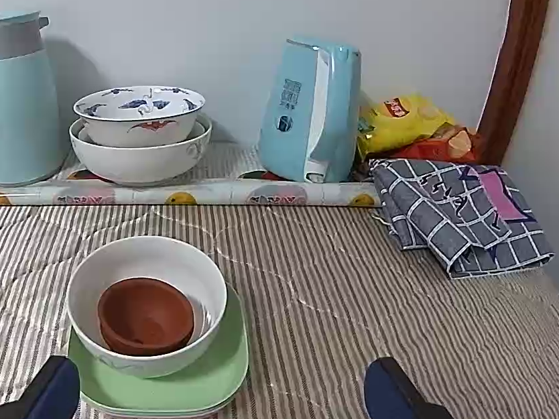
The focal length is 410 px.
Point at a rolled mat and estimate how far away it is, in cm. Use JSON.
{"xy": [161, 192], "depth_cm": 50.9}
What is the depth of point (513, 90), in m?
0.615
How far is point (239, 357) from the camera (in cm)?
32.1
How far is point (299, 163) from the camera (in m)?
0.553
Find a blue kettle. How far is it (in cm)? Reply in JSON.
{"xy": [313, 107], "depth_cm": 50.6}
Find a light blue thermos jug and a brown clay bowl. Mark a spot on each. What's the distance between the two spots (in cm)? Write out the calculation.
Light blue thermos jug: at (13, 99), depth ~ 45.9 cm
Brown clay bowl: at (146, 314), depth ~ 30.9 cm
Offset in the image plane ~ 32.4 cm
Depth offset = 45.9 - 30.9 = 15.0 cm
Straight-line distance = sqrt(offset in the image plane**2 + depth offset**2) = sqrt(32.4**2 + 15.0**2) = 35.7 cm
